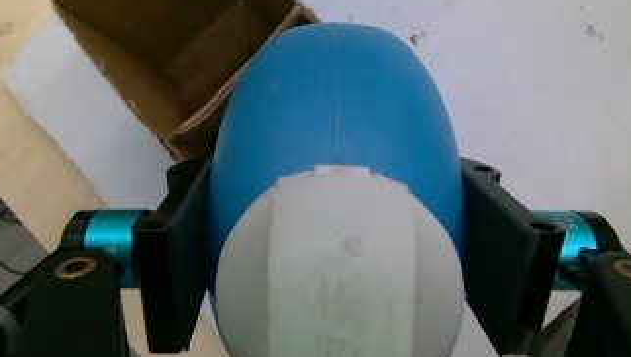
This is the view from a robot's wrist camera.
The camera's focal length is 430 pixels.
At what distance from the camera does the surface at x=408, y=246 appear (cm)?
6.1

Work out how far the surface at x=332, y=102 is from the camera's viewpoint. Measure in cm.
8.3

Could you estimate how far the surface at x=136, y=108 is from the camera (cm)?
21.1

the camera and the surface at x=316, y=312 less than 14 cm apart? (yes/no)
Yes

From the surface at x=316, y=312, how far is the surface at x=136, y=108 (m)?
0.186

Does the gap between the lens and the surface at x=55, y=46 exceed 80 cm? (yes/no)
No

